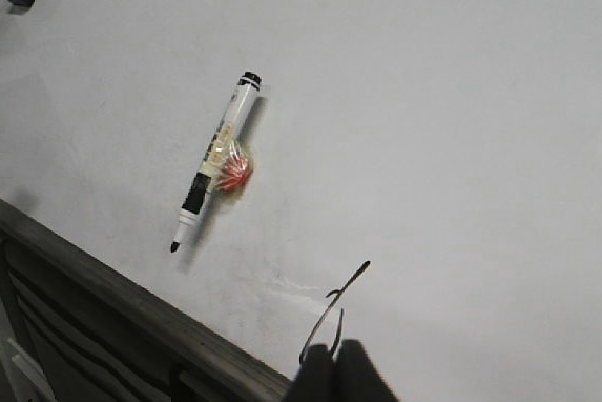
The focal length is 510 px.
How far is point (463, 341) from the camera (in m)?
0.267
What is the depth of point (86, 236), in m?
0.453
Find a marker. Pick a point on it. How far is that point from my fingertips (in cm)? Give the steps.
Where the fingertips would meet: pixel (338, 381), depth ~ 11.7 cm
Marker: pixel (245, 94), depth ~ 36.3 cm
Forward = object depth - fingertip depth = 36.3 - 11.7 = 24.6 cm
Right of the fingertips ~ -6.4 cm
Down from the fingertips ~ -13.5 cm
Total distance = sqrt(forward**2 + right**2 + down**2) = sqrt(24.6**2 + (-6.4)**2 + (-13.5)**2) = 28.8 cm
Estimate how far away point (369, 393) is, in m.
0.088
